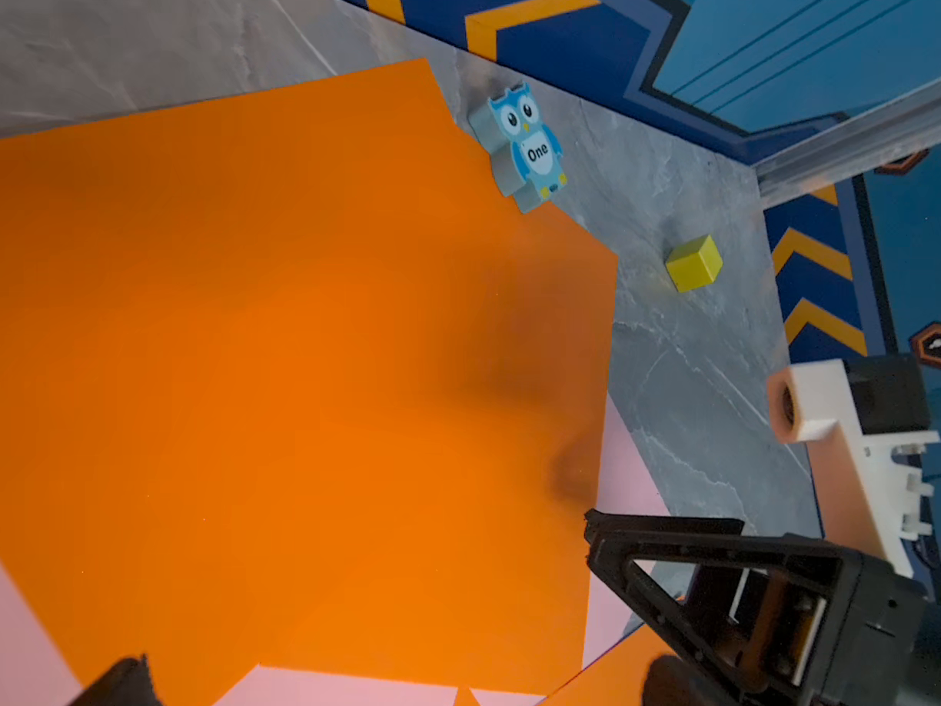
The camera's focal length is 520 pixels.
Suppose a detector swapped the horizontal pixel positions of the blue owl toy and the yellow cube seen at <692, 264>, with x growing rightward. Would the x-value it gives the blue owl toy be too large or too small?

Too large.

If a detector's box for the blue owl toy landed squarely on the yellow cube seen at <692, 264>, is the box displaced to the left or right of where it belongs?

Right.

